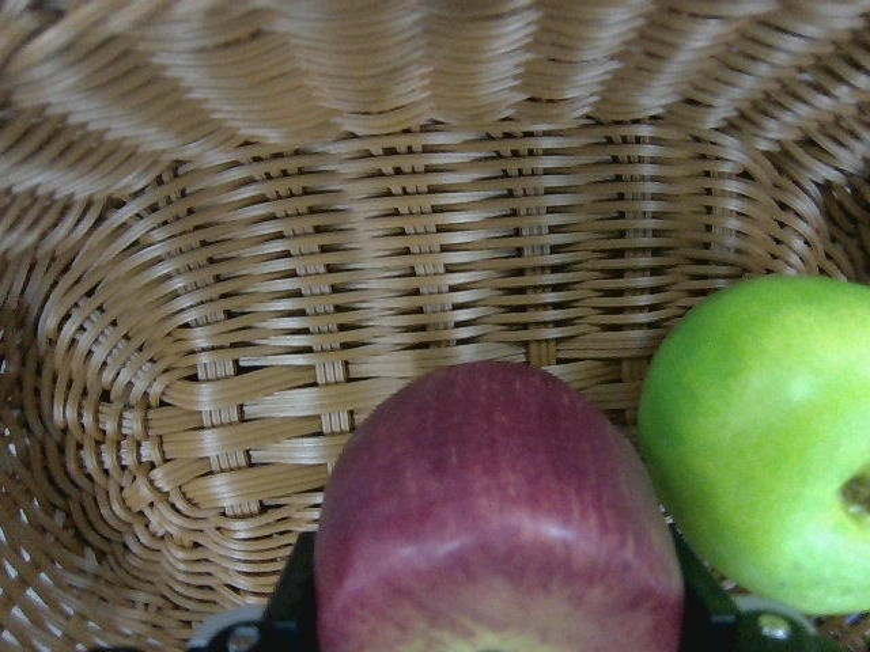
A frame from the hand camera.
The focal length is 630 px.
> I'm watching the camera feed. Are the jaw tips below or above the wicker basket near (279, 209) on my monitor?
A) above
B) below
B
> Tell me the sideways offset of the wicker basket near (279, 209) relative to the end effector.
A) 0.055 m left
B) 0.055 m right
A
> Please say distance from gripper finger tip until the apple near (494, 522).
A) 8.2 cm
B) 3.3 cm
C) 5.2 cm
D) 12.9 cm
C
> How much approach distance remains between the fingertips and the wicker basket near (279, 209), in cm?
2.3 cm
